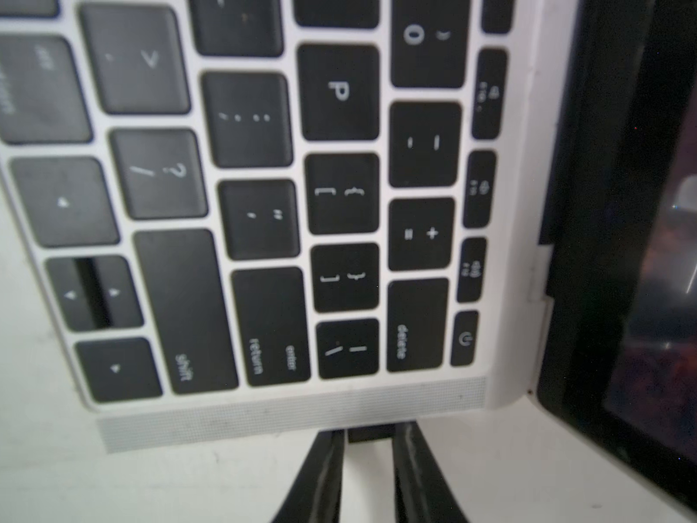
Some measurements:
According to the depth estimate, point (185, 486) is 0.092m from the camera.
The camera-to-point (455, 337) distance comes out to 0.082m.
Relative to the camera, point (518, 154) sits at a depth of 0.068m.
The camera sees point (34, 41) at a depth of 0.056m.
